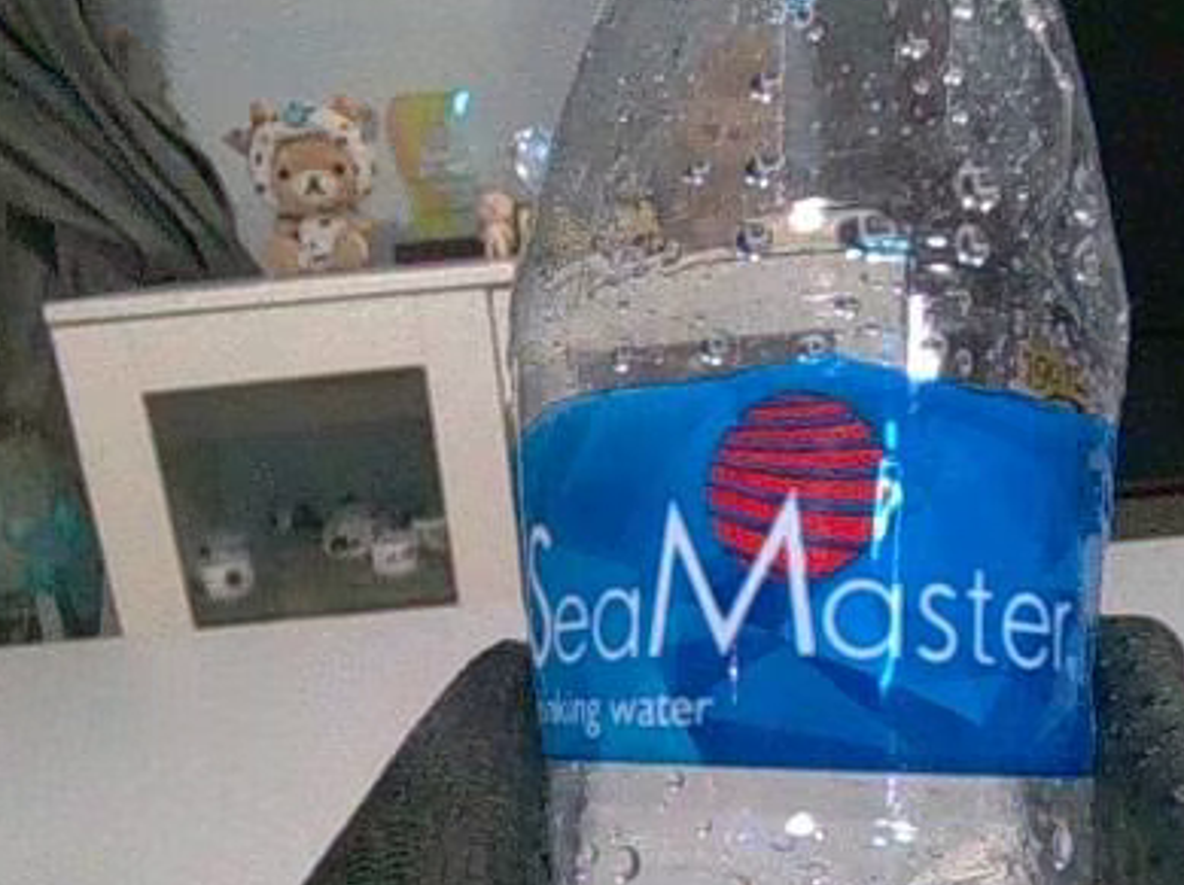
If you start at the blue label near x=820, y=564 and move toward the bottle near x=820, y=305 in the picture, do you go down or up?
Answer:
Up.
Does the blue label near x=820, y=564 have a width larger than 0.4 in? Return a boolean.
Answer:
True
